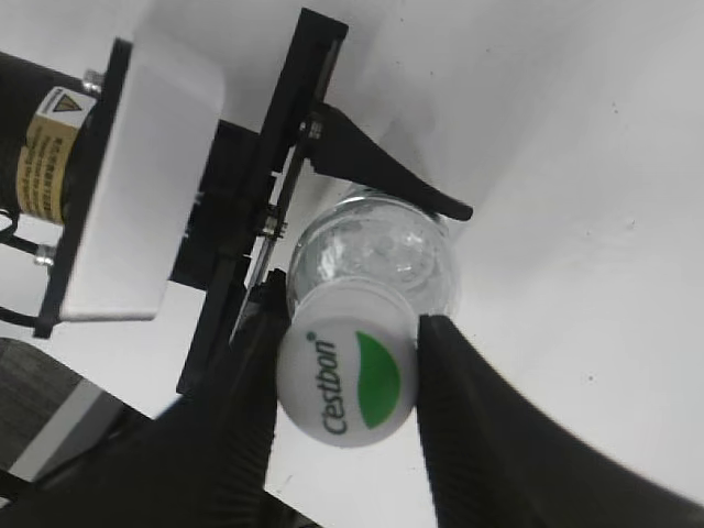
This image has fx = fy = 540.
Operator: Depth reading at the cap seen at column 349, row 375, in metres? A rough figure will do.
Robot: Approx. 0.11 m
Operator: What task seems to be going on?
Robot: A robot gripper seems to be grasping or handling a bottle.
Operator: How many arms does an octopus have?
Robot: Eight arms
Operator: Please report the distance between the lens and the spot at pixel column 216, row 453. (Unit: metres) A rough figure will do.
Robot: Approx. 0.07 m
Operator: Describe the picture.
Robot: A clear bottle with a white and green Cestbon cap is seen from above between black gripper parts, over a pale surface with other robot hardware on the left.
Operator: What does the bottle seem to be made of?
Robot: It seems to be made of clear plastic.
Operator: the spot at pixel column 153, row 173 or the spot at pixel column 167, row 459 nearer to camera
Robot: The spot at pixel column 167, row 459
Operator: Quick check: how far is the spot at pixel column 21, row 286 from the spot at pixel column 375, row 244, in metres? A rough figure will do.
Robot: Approx. 0.24 m
